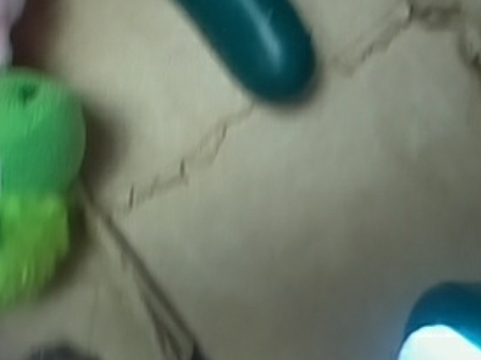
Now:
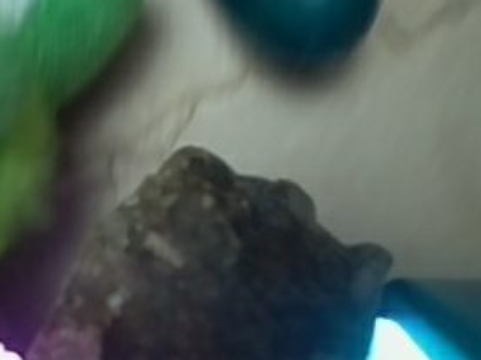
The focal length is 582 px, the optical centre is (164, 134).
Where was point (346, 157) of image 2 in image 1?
[320, 145]
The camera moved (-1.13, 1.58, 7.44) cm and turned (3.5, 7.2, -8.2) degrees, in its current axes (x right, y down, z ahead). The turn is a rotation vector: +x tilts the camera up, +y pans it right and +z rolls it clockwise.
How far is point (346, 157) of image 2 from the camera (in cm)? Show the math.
In image 1: (320, 145)
Lens distortion: small
Corrected for the turn = (320, 145) rotated by (-3.5, -7.2, 8.2) degrees = (239, 196)
Shift in x = 239 - 346 = -107 px
Pixels from centre = 239 - 164 = 75 px
Depth = (focal length * move right - pixels from centre * move ahead) / shift = (582 * (-1.13) - 75 * 7.44) / (-107) = (-657.66 - 558) / (-107) = -1215.66 / (-107) = 11.4 cm
